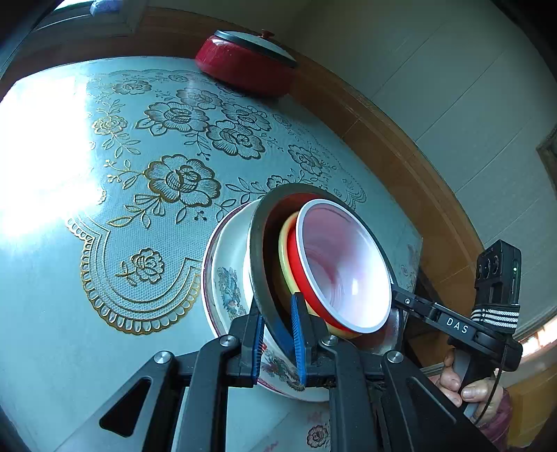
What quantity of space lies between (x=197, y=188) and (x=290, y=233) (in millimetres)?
144

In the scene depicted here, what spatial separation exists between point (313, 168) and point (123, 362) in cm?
42.6

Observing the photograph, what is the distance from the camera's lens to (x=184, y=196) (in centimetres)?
21.7

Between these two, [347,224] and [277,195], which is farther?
[347,224]

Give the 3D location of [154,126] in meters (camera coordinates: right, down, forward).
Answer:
(-0.183, -0.175, 0.246)

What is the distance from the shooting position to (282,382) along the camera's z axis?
4.84 inches

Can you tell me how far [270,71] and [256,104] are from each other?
0.12 m

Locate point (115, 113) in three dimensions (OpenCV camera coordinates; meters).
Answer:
(-0.255, -0.205, 0.217)

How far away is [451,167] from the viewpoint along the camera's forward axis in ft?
2.83

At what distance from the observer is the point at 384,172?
115.0 cm

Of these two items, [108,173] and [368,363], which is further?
[108,173]

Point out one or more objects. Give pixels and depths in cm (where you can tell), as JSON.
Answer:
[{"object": "yellow bowl", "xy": [282, 243]}, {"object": "red bowl", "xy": [344, 267], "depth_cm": 19.8}, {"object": "red pot", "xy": [243, 66], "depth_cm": 41.6}, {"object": "steel bowl", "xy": [259, 243], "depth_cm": 13.0}, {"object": "flowered bowl", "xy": [226, 274], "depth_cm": 14.7}]

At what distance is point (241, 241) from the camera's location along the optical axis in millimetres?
160

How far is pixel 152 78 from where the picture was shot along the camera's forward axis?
1.039 feet

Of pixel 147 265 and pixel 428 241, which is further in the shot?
pixel 428 241

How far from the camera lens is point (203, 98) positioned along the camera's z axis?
35.7cm

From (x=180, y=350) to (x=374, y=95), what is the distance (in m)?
1.45

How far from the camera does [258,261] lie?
0.405ft
